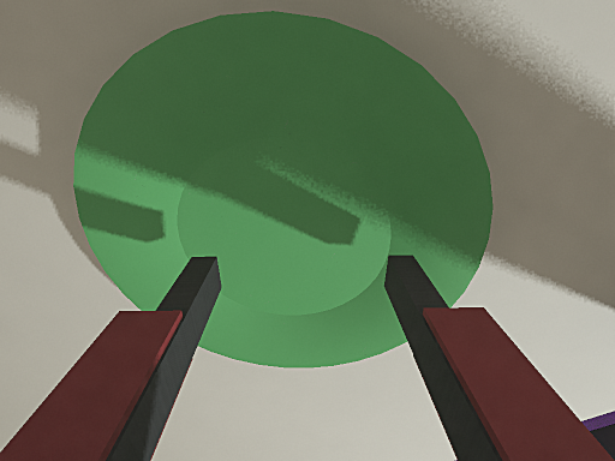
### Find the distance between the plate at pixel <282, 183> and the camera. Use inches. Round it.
Maybe 6 in.

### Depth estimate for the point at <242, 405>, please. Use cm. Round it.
29 cm from the camera.

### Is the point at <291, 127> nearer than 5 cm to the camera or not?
no

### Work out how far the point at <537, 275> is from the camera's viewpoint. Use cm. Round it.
About 18 cm.

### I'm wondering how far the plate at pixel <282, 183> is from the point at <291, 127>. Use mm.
Just about 29 mm.

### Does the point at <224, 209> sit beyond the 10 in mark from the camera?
no

